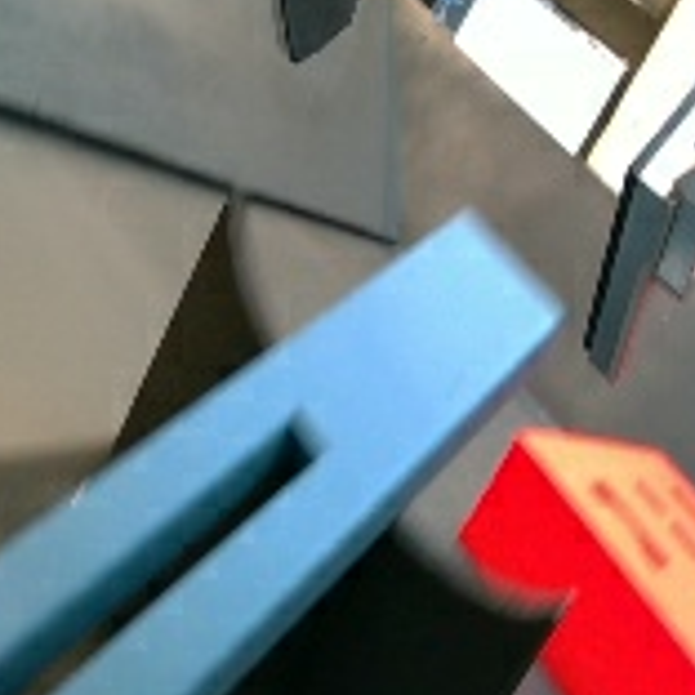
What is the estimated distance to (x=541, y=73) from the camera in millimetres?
2020

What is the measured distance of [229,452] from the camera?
154 millimetres

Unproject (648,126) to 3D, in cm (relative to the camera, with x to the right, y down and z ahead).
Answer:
(27.1, -14.9, 59.4)

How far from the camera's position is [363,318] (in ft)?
0.586

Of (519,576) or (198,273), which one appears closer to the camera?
(198,273)

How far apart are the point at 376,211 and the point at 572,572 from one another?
36.3 cm

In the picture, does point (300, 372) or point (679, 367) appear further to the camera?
point (679, 367)

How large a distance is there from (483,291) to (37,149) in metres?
0.235

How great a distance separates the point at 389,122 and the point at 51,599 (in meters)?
0.554

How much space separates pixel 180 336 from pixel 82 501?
6.4 centimetres

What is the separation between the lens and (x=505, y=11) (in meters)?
2.082

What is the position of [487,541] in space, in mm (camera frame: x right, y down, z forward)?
(64, 66, 315)

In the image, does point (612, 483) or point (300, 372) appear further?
point (612, 483)

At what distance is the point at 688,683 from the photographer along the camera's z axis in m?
0.256

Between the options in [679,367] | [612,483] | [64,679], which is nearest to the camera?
[64,679]

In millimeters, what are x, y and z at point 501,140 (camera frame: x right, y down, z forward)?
(139, -141, 612)

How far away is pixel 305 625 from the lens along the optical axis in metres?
0.180

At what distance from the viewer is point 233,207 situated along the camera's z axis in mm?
196

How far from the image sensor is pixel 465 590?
0.157 meters

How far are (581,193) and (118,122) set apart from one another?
38.0 cm

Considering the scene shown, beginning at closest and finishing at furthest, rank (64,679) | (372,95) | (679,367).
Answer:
(64,679), (679,367), (372,95)

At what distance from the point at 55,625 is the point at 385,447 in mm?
70

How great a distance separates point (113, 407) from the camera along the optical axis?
24.0 centimetres
